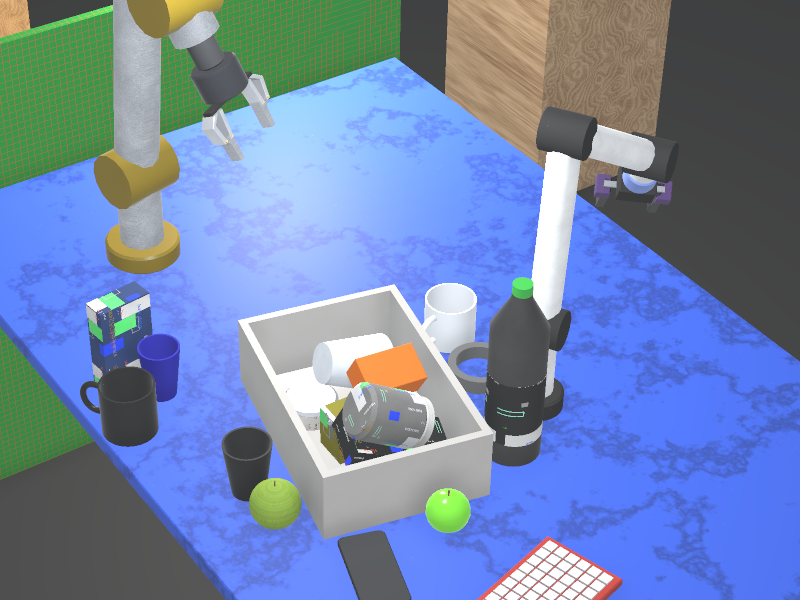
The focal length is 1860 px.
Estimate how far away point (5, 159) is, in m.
3.329
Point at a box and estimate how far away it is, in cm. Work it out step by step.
Location: (118, 327)
Edges: (89, 334), (151, 327)
Size in pixels = √((151 − 89)² + (334 − 327)²) = 62 px
Real size ≈ 9.8 cm
Depth = focal length × real size ÷ size in pixels = 1860 × 9.8 ÷ 62 = 294.0 cm
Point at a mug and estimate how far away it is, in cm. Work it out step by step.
Location: (450, 316)
Edges: (447, 352), (451, 283)
Size in pixels = √((451 − 447)² + (352 − 283)²) = 69 px
Real size ≈ 11.5 cm
Depth = focal length × real size ÷ size in pixels = 1860 × 11.5 ÷ 69 = 310.0 cm
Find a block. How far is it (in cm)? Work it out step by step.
Location: (389, 369)
Edges: (352, 385), (421, 364)
Size in pixels = √((421 − 352)² + (385 − 364)²) = 72 px
Real size ≈ 10.9 cm
Depth = focal length × real size ÷ size in pixels = 1860 × 10.9 ÷ 72 = 281.6 cm
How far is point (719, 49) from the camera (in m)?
5.141
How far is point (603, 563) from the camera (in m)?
2.639
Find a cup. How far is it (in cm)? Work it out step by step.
Location: (161, 363)
Edges: (158, 334), (158, 401)
Size in pixels = 401 − 334 = 67 px
Real size ≈ 10.4 cm
Depth = focal length × real size ÷ size in pixels = 1860 × 10.4 ÷ 67 = 288.7 cm
